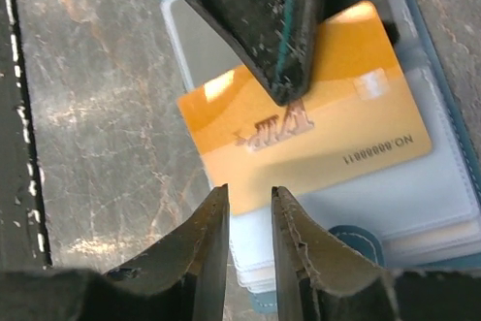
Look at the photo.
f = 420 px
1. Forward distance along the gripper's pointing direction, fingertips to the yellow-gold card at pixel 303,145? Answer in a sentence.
Counting only the direction the gripper points, the yellow-gold card at pixel 303,145 is ahead of the jaw tips by 0.6 in.
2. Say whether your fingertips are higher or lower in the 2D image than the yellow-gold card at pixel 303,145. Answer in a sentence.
The fingertips are lower in the 2D image.
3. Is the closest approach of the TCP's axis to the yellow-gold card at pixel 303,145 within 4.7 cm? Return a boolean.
True
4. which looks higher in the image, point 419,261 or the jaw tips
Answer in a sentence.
The jaw tips are higher in the image.
